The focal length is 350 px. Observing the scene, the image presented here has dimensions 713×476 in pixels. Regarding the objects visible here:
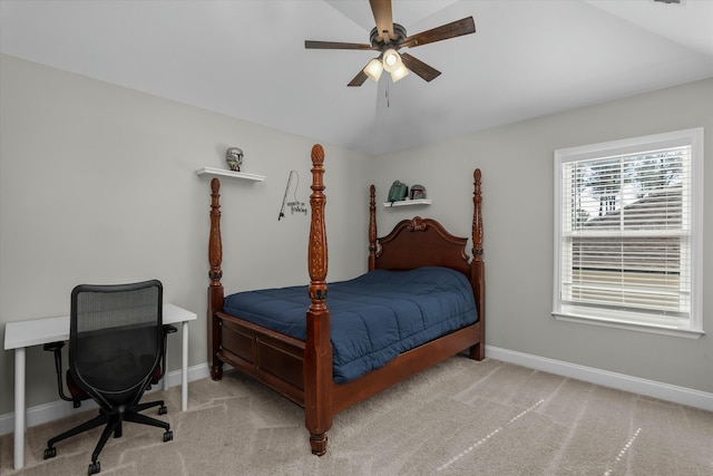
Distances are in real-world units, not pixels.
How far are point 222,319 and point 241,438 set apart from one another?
113 centimetres

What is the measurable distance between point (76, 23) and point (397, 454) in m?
3.46

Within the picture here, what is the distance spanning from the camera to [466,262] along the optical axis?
3.82 m

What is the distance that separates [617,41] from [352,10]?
200 centimetres

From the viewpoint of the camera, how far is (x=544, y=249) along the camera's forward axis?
3.42m

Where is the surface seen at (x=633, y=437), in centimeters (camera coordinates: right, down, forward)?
(177, 127, 223)

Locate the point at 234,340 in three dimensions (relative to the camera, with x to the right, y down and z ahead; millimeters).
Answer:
(-1028, 864, 2936)

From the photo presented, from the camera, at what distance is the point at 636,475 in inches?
73.8

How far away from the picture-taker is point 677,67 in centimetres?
261

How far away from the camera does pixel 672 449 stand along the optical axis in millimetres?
2096

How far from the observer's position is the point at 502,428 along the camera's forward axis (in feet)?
7.66

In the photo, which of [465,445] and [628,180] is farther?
[628,180]

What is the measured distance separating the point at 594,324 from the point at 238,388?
10.4ft

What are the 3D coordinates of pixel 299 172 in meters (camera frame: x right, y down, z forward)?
(-0.67, -0.76, 4.04)

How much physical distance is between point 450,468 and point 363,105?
11.5 ft

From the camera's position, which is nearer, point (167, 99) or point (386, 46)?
point (386, 46)

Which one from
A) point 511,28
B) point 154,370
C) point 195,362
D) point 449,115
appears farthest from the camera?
point 449,115

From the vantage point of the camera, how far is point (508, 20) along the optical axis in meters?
2.67

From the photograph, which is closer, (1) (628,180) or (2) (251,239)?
(1) (628,180)

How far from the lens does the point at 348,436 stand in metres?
2.25

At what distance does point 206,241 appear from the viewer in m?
3.29

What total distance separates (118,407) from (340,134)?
345 centimetres

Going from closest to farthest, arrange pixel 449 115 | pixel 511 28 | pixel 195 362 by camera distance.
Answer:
pixel 511 28 → pixel 195 362 → pixel 449 115
